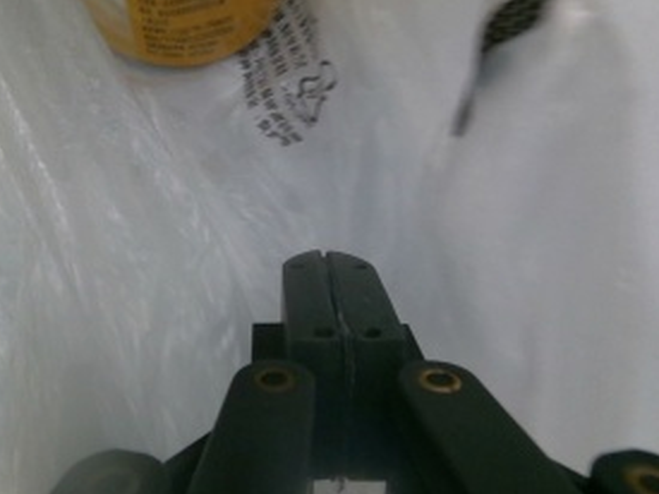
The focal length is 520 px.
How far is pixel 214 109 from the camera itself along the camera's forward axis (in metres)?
0.134

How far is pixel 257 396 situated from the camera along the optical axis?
0.066 m

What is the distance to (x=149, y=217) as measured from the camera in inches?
4.82

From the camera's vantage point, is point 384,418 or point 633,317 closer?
point 384,418

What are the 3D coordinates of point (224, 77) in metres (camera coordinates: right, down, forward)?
(-0.028, -0.044, 0.135)

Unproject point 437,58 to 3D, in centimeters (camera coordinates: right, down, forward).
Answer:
(3.0, -5.3, 15.3)

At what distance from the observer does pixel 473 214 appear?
5.78 inches

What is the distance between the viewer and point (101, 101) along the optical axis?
0.127 metres

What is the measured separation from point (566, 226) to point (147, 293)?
0.370ft

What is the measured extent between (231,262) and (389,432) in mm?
62

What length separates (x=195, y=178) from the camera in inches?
5.12

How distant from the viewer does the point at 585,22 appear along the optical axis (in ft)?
0.575

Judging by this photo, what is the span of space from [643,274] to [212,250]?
122mm

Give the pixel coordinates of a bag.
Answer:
(68, 252)

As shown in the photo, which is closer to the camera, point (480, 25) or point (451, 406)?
point (451, 406)

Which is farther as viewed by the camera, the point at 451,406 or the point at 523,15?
the point at 523,15

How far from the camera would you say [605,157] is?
0.539 feet

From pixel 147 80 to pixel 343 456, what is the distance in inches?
4.09
